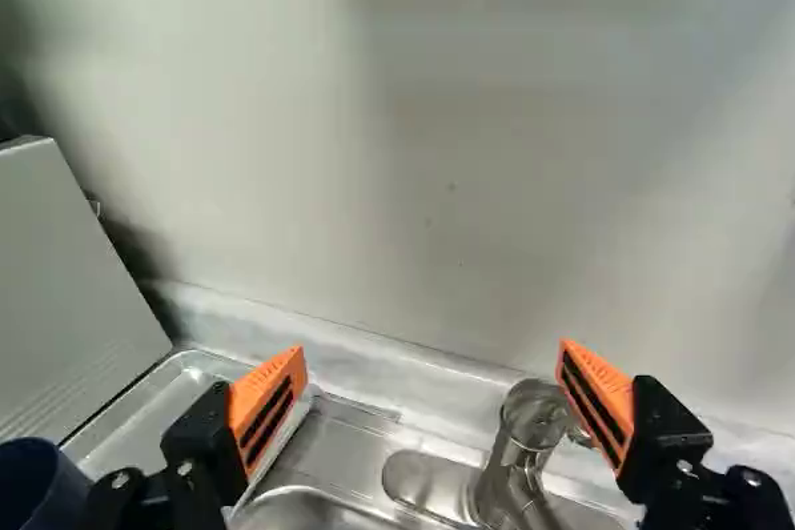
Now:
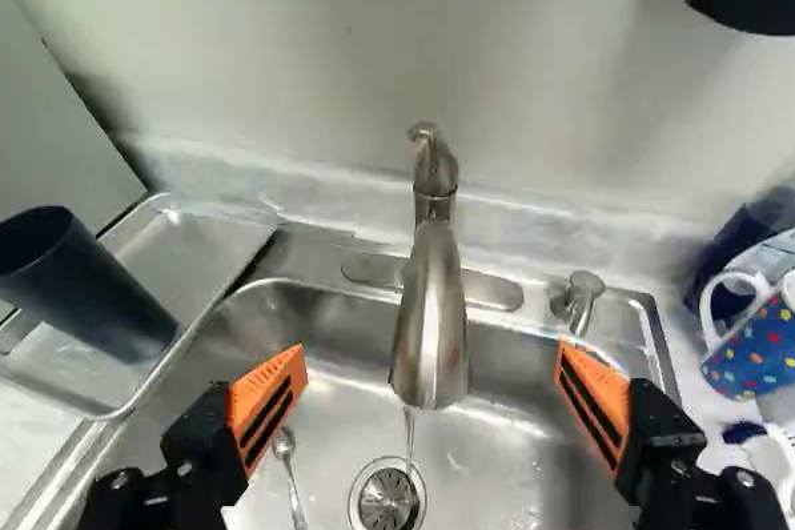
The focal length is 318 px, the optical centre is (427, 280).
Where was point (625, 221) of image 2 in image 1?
[760, 449]
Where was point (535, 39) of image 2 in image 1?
[657, 255]
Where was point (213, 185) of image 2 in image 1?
[246, 344]
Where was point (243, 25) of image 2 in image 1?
[311, 209]
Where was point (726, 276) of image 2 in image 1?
out of view
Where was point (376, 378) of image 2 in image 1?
out of view
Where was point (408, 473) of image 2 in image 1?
out of view
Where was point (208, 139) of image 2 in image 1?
[250, 297]
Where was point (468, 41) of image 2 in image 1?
[569, 249]
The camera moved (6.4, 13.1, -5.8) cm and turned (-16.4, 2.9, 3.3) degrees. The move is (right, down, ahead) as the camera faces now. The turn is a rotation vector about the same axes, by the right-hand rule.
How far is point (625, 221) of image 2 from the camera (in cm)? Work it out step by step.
In image 1: (760, 449)
Lens distortion: too large to triangulate
Depth ≈ 41.0 cm
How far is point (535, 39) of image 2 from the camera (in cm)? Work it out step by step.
In image 1: (657, 255)
Lens distortion: small
Without the rotation = (657, 255) rotated by (16.4, -2.9, -3.3) degrees = (644, 148)
Shift in x = 644 - 535 = 109 px
Pixels from centre = 644 - 427 = 217 px
Depth = (focal length * move right - pixels from centre * move ahead) / shift = (318 * 6.4 - 217 * (-5.8)) / 109 = (2035.2 - (-1258.6)) / 109 = 3293.8 / 109 = 30.2 cm
